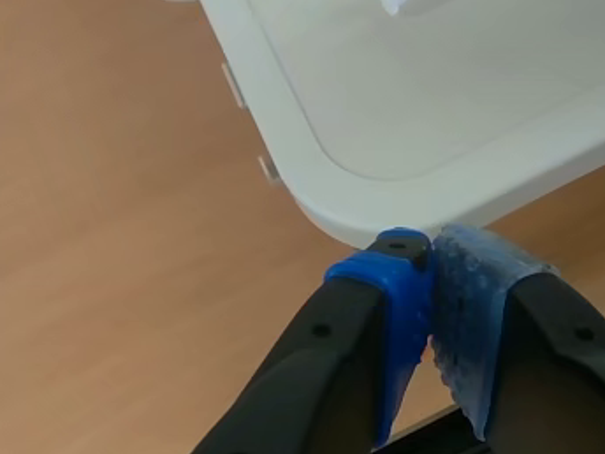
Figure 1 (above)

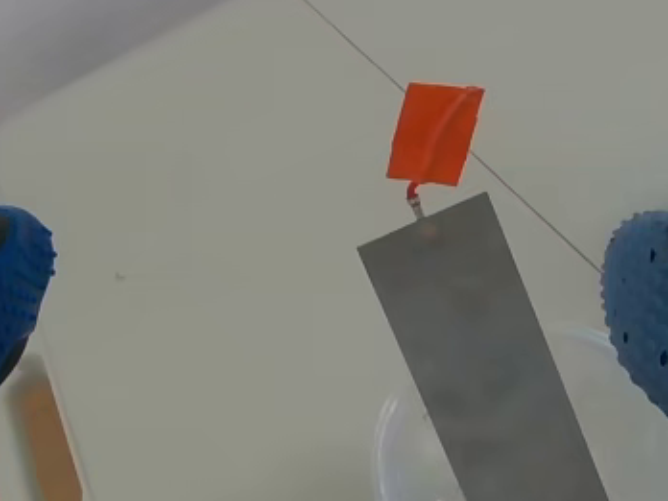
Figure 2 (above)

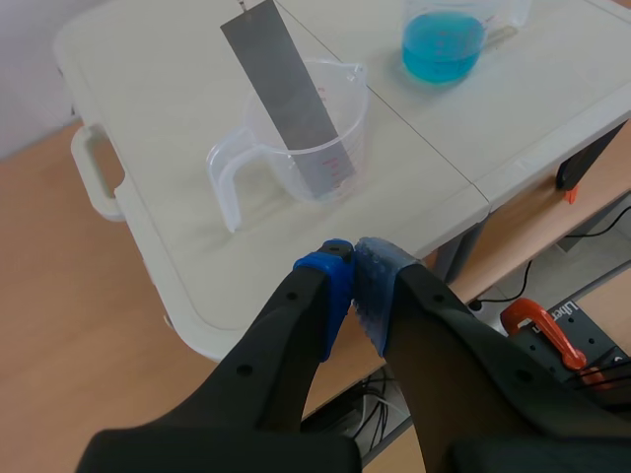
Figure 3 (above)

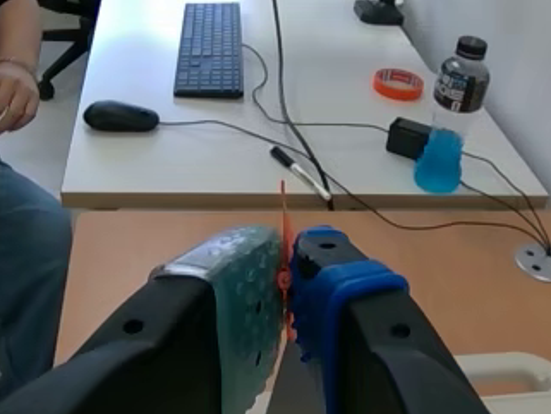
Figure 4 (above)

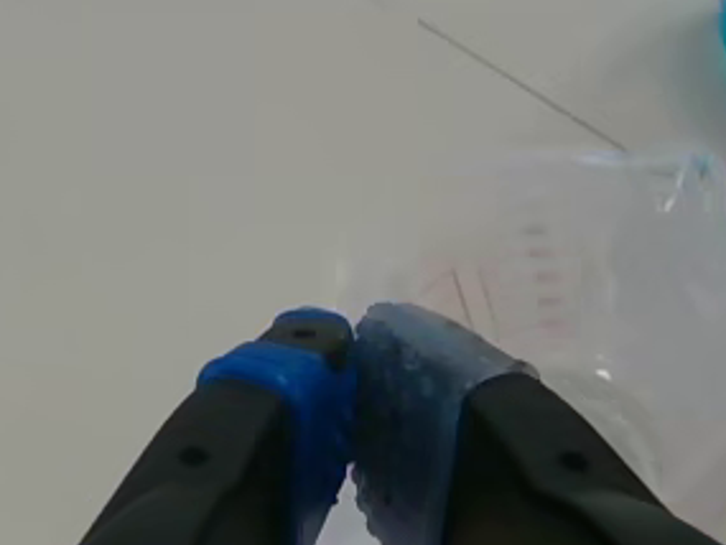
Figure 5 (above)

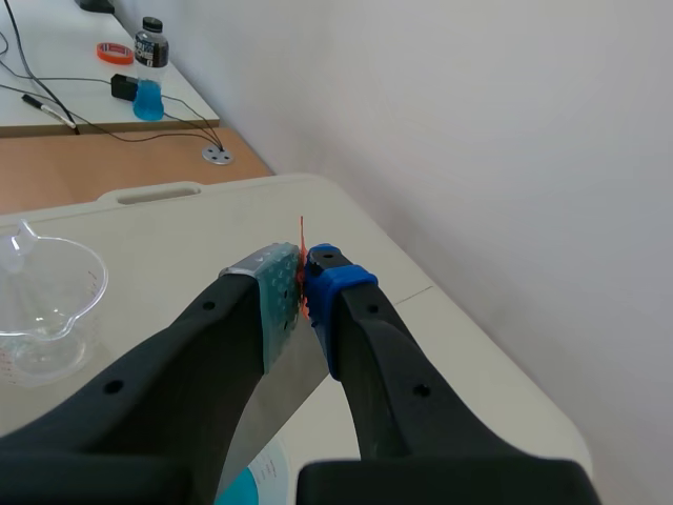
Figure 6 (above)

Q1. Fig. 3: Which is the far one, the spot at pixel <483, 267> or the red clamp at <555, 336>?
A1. the spot at pixel <483, 267>

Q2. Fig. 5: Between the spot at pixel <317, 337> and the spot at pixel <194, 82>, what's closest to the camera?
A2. the spot at pixel <317, 337>

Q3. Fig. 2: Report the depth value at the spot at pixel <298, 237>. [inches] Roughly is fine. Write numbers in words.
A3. sixteen inches

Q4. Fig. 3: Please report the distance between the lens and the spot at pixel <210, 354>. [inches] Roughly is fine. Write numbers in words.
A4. twelve inches

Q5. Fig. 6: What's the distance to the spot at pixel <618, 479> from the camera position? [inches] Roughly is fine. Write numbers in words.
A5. twenty-three inches

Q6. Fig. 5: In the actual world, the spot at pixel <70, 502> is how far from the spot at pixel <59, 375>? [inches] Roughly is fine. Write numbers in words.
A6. two inches

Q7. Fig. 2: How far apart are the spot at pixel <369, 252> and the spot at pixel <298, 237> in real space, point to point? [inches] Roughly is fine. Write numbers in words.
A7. seven inches

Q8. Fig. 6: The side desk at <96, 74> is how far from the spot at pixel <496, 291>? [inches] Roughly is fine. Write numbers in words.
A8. forty-three inches

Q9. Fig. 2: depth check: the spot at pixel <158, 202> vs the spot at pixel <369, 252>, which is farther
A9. the spot at pixel <158, 202>

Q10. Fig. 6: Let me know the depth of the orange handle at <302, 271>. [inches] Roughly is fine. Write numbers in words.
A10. five inches

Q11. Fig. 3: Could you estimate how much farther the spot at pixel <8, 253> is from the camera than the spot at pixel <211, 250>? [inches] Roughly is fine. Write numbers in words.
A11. twelve inches

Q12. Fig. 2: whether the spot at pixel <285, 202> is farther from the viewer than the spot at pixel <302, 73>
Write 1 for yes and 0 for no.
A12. 0

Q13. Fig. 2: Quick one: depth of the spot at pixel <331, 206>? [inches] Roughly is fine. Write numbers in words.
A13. sixteen inches

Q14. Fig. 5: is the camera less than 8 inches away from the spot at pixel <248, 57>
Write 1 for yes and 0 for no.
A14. 0

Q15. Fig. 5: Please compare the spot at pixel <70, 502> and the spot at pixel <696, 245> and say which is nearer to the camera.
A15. the spot at pixel <696, 245>

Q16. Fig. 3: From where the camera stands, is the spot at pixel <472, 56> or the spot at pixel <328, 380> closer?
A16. the spot at pixel <472, 56>

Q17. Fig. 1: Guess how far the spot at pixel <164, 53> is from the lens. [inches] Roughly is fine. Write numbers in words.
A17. twenty-six inches

